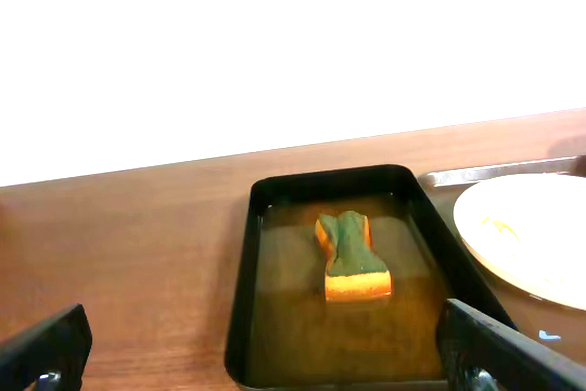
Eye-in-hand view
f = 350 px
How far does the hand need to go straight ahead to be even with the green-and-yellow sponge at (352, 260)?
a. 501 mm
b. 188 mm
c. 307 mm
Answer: b. 188 mm
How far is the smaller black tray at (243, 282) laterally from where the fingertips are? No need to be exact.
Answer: Left 20 mm.
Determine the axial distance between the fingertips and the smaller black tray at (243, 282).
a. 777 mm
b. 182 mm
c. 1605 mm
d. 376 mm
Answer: b. 182 mm
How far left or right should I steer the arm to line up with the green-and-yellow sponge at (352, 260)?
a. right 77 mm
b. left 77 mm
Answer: a. right 77 mm
